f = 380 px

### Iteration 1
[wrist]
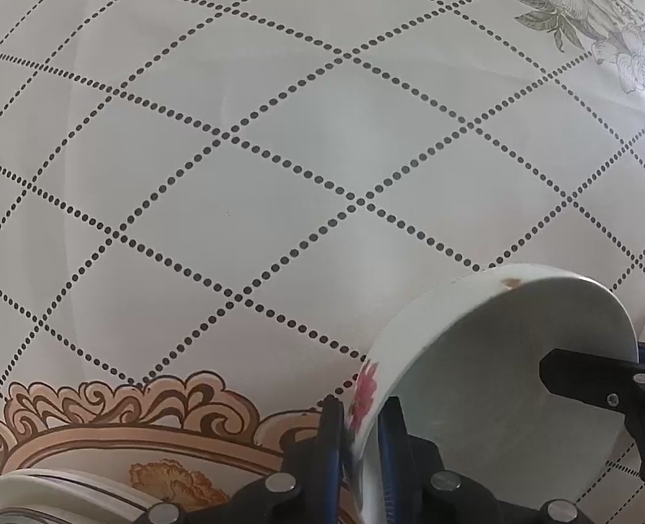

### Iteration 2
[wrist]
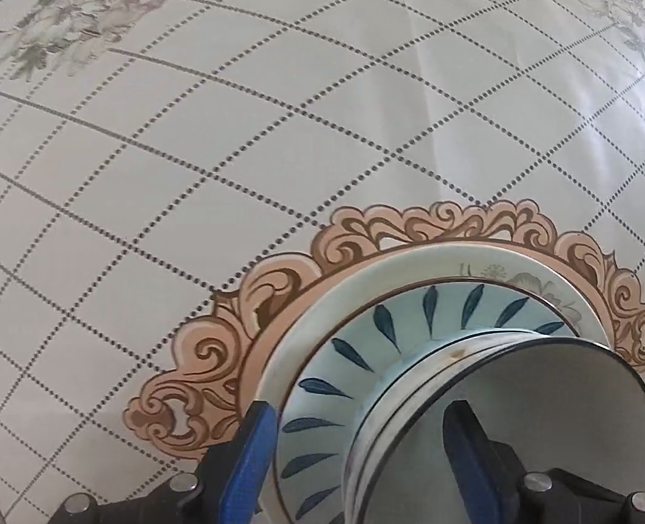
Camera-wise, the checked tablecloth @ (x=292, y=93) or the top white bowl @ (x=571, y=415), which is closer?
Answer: the top white bowl

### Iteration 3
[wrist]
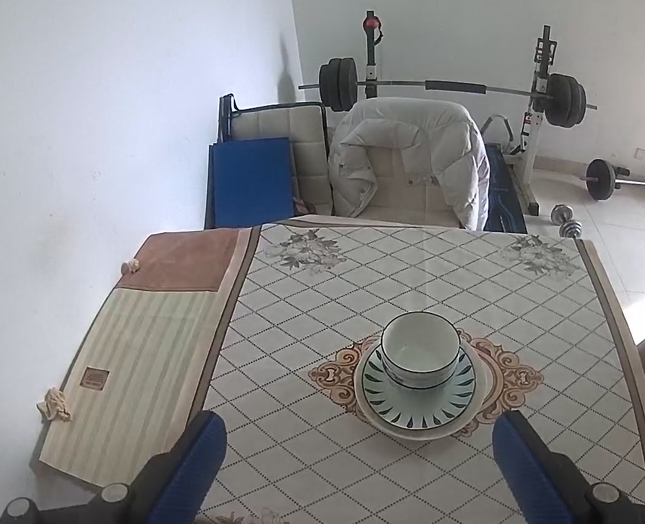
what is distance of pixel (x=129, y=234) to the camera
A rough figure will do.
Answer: about 96 centimetres
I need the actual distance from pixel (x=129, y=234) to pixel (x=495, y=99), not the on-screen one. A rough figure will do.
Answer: about 222 centimetres
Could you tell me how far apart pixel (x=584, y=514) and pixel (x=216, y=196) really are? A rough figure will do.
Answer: about 142 centimetres
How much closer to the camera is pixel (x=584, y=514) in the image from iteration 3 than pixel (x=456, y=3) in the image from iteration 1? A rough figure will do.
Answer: 10 centimetres
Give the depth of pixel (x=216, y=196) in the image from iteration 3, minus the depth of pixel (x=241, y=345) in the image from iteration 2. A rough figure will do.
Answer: 116 centimetres
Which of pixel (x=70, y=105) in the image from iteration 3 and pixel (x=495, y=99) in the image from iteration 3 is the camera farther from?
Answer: pixel (x=495, y=99) in the image from iteration 3
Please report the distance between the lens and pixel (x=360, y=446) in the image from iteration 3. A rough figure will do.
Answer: about 54 centimetres
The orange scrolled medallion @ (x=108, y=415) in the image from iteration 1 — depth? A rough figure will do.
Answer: about 15 centimetres
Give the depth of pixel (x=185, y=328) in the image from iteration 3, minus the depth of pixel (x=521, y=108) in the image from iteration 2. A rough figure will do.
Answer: 55 centimetres
